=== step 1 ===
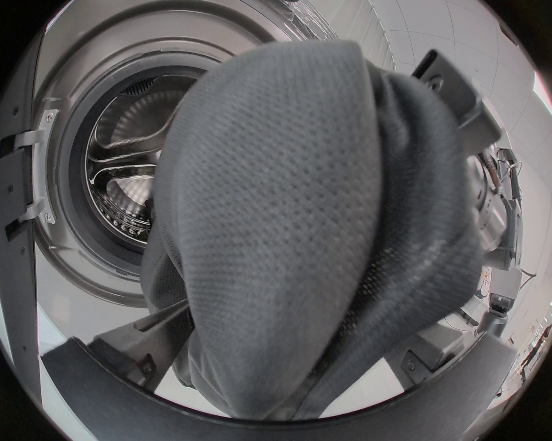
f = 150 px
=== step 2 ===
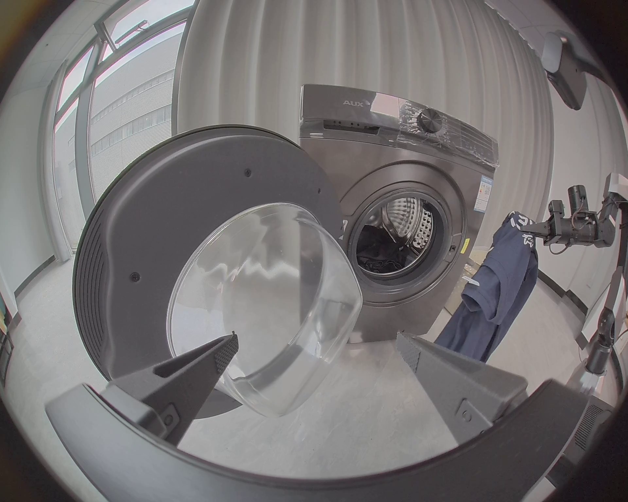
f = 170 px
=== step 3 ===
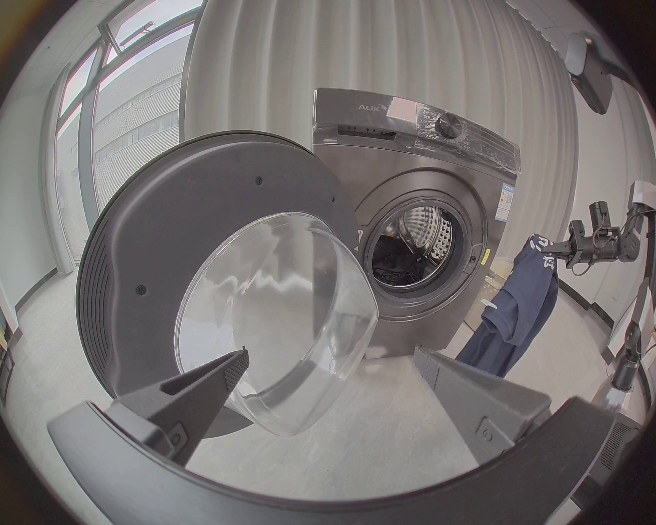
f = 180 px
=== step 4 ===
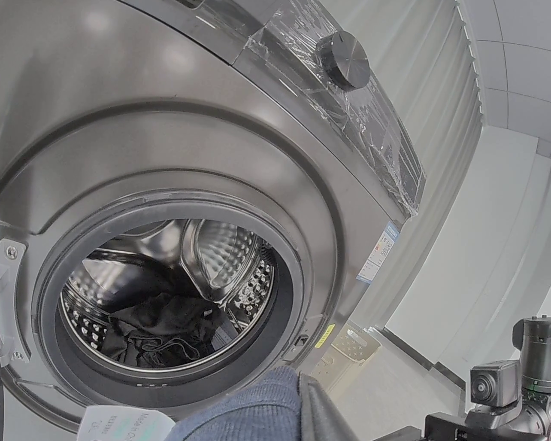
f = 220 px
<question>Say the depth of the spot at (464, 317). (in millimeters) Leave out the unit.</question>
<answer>1662</answer>
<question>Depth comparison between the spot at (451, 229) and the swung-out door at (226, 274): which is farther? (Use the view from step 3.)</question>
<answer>spot at (451, 229)</answer>
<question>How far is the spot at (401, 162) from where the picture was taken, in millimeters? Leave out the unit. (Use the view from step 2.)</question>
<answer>340</answer>
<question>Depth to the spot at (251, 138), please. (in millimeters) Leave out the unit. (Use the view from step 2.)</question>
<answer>134</answer>
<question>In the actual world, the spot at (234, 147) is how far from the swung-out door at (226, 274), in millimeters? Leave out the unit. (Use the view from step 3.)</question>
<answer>110</answer>
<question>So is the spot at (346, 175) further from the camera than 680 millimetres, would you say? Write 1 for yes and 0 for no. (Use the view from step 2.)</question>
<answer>0</answer>
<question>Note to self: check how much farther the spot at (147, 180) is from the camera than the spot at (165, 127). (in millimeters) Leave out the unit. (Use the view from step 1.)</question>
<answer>46</answer>
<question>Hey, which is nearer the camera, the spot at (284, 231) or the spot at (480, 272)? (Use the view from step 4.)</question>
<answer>spot at (284, 231)</answer>
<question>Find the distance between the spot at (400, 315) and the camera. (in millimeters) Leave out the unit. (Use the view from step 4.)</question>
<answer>2090</answer>
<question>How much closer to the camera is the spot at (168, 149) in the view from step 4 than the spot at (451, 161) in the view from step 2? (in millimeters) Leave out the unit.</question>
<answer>164</answer>
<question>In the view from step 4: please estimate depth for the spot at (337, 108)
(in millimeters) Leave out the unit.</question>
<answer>207</answer>
